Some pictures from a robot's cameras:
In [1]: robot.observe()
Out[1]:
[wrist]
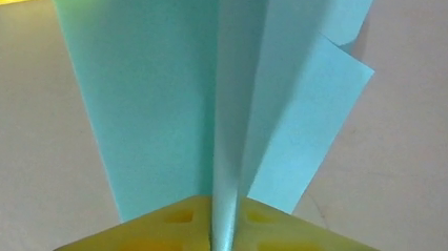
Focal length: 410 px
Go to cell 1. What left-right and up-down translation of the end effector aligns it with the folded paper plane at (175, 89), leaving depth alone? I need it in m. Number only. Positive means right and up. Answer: -0.012, 0.019
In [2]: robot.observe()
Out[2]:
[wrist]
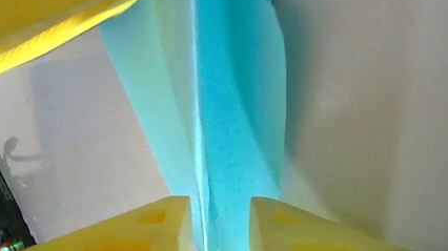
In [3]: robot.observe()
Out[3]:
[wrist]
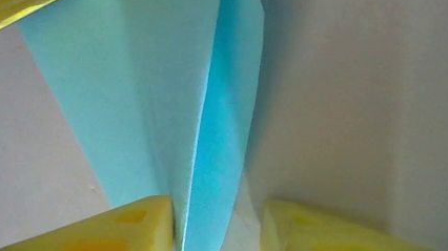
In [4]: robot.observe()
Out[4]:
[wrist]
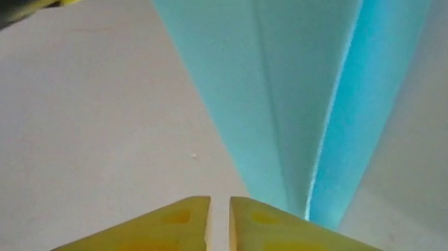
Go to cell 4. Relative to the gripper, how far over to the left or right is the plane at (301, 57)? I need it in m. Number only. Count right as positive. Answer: 0.019
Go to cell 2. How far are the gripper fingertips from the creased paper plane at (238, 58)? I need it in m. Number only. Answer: 0.036
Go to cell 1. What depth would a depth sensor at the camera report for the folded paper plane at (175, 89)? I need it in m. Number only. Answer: 0.108
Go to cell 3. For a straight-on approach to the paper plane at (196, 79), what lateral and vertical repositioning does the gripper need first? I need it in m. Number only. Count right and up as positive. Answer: -0.005, 0.031
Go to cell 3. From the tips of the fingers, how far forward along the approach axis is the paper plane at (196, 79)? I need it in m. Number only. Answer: 0.009
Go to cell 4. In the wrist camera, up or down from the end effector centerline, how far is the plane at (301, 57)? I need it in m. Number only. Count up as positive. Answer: 0.030
